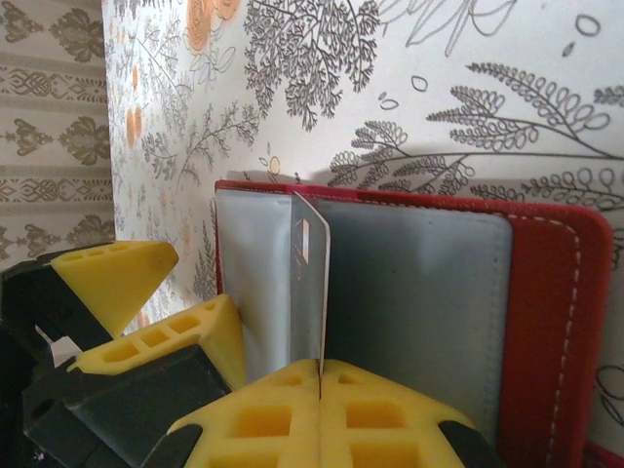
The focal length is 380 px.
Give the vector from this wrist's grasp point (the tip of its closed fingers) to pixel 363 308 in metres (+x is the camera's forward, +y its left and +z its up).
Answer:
(0.009, -0.012, 0.016)

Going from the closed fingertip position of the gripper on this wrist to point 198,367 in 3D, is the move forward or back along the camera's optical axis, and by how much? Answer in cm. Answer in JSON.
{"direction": "forward", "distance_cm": 3.0}

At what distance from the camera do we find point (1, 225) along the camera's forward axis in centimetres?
50.7

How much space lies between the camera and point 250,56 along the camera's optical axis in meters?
0.159

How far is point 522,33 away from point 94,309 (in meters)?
0.229

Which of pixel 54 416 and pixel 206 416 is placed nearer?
pixel 206 416

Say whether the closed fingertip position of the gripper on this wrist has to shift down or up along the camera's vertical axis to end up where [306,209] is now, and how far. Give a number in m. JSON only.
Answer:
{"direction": "up", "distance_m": 0.043}

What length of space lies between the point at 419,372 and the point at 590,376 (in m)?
0.035

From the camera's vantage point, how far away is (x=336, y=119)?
116mm

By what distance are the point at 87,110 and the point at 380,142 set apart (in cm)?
57.6

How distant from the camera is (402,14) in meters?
0.093

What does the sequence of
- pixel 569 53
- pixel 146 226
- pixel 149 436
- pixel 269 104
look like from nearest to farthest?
pixel 569 53
pixel 149 436
pixel 269 104
pixel 146 226

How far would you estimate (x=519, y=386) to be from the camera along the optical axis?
7.2 centimetres

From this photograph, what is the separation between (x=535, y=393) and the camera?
6.9 cm

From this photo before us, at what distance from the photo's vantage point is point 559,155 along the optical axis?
2.63 inches

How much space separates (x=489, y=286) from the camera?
0.073 m

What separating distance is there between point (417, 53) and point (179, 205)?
20.5 centimetres

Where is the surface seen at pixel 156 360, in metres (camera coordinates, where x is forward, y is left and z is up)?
(0.119, 0.050, -0.040)

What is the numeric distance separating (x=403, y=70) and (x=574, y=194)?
0.050m

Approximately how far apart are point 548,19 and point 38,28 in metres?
0.628

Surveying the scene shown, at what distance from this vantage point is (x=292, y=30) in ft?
0.434

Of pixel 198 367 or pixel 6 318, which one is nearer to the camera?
pixel 198 367

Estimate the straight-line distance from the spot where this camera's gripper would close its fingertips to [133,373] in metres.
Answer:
0.058

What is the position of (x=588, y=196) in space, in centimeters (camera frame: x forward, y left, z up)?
(6.4, -4.6, 0.6)

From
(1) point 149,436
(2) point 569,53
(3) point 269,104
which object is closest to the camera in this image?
(2) point 569,53

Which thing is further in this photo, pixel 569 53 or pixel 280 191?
pixel 280 191

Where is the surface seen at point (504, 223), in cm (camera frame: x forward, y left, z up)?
(7.1, -3.5, 0.2)
